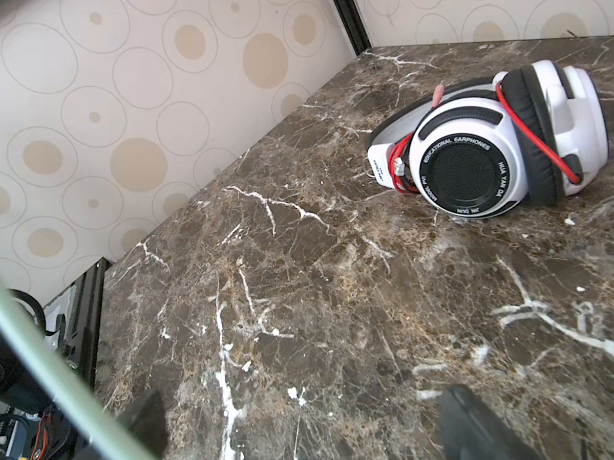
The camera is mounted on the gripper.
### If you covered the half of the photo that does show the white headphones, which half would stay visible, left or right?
left

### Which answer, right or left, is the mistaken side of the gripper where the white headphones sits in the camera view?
left

